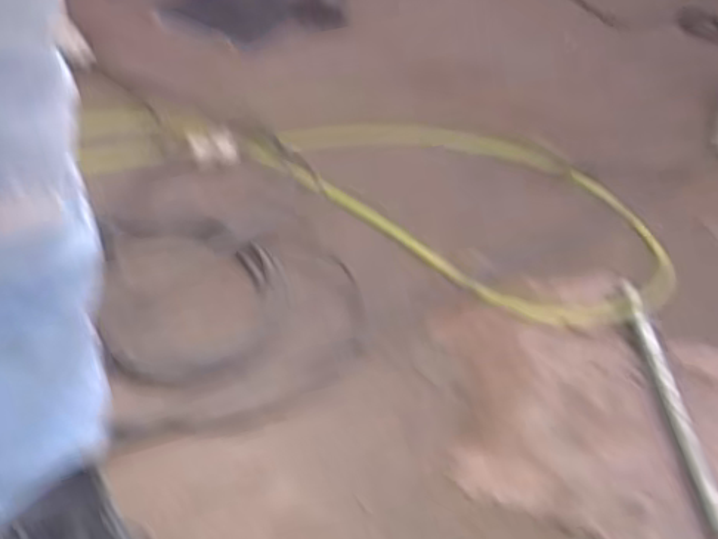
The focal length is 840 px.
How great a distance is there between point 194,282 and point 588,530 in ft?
1.576

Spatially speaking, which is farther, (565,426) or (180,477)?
(565,426)

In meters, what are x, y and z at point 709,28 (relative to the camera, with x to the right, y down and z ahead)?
(0.576, -0.394, 1.435)

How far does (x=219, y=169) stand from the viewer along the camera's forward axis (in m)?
1.079

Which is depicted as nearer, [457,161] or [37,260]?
[37,260]

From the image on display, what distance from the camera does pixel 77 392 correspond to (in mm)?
542

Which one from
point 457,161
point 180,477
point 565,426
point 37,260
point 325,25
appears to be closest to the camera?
point 37,260

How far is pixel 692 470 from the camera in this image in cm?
78.6

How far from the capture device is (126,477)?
2.385ft

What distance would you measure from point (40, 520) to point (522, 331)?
53.9 cm

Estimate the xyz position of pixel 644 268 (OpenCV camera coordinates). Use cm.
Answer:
(32.9, 0.0, 98.8)

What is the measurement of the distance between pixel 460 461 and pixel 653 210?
20.22 inches

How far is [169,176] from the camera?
105.4 cm

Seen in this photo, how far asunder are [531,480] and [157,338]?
396 mm

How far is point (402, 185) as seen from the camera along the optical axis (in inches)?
43.82

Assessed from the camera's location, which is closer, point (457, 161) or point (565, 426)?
point (565, 426)

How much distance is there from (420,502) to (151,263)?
403 mm

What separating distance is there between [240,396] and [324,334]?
121 millimetres

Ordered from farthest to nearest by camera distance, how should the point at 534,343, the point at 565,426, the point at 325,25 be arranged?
the point at 325,25
the point at 534,343
the point at 565,426

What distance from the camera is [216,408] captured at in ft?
2.639

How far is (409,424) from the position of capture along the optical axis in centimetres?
81.4

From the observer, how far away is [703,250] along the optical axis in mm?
1055

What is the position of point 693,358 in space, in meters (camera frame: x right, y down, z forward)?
(0.357, 0.096, 0.911)
